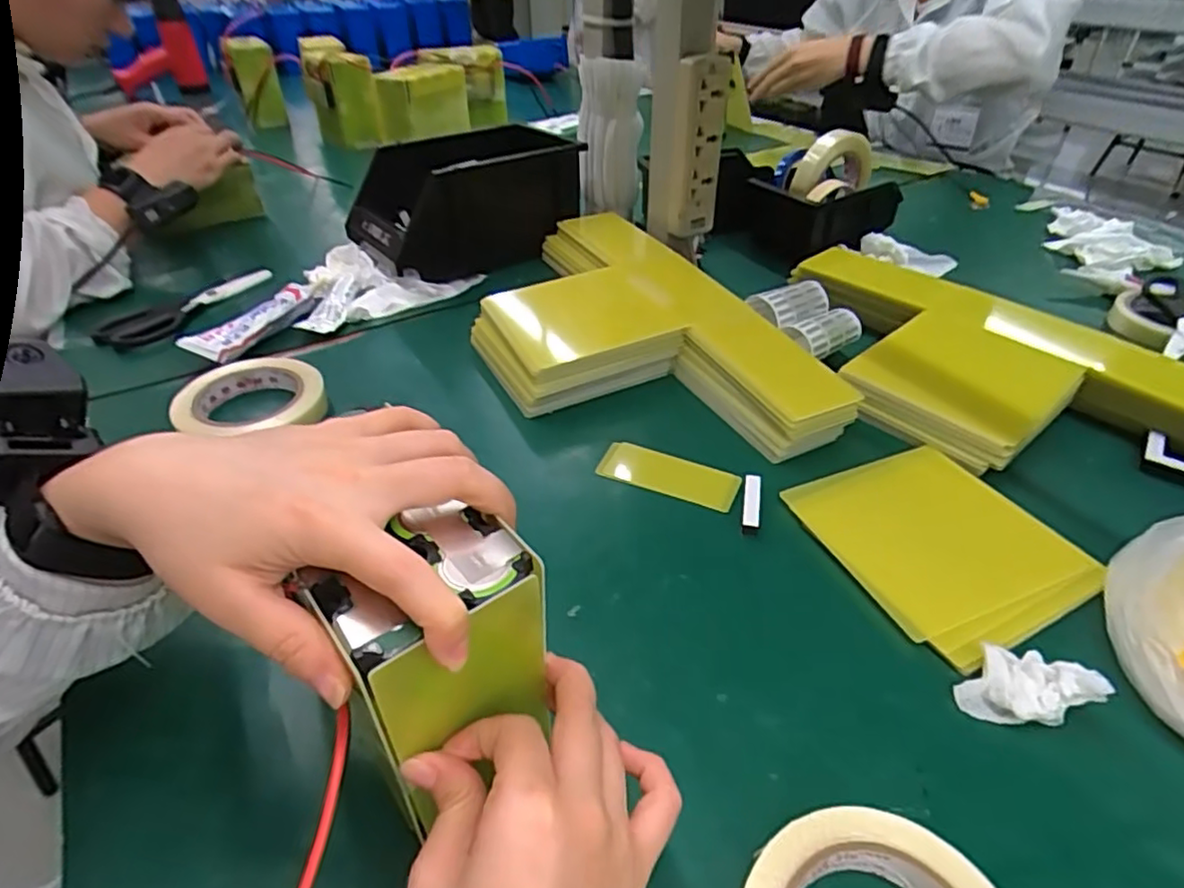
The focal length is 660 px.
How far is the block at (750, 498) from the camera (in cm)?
46.9
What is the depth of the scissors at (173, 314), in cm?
69.5
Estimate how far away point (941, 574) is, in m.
0.438
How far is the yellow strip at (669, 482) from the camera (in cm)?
50.2
